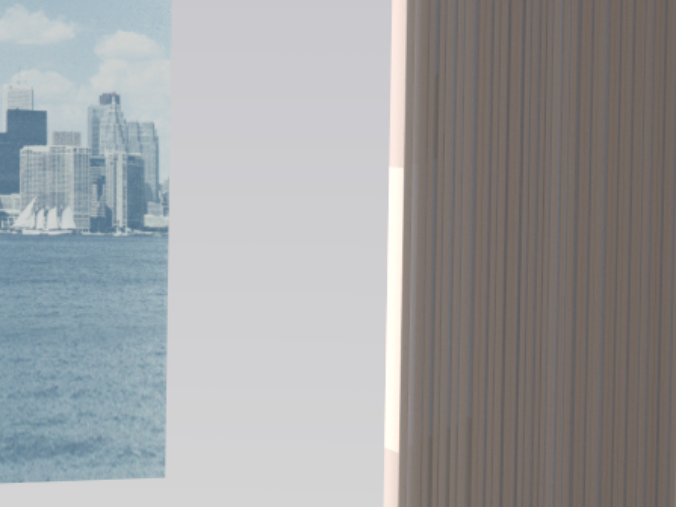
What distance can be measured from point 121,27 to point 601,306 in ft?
99.6

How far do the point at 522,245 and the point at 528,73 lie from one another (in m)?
0.33

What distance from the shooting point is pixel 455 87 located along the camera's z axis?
2.42 metres

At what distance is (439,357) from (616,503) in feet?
2.46

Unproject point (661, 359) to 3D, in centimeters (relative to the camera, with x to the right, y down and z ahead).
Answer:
(71, 23, 307)

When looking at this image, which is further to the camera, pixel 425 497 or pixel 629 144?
pixel 629 144

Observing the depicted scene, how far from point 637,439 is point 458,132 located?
948 millimetres

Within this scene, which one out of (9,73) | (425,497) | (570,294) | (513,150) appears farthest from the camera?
(9,73)

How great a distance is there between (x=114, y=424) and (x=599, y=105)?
30.3 m

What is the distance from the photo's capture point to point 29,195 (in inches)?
1235

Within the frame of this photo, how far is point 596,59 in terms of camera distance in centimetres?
281

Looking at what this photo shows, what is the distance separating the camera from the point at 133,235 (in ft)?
106

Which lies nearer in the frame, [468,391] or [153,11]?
[468,391]

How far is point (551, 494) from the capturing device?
2728mm

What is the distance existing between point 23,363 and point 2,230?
127 inches

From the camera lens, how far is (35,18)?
31.4 meters

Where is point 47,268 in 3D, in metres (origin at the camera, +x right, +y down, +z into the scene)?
(-6.93, 0.36, 31.56)

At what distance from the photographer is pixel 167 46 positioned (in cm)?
3256

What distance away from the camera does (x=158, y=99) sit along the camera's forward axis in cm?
3252

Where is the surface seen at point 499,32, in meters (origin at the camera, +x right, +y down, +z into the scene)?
(0.30, -0.41, 2.53)

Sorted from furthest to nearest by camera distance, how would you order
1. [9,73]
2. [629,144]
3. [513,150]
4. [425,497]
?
[9,73] → [629,144] → [513,150] → [425,497]

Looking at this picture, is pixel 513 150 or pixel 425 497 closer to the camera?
pixel 425 497

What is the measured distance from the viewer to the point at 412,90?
2.31 metres
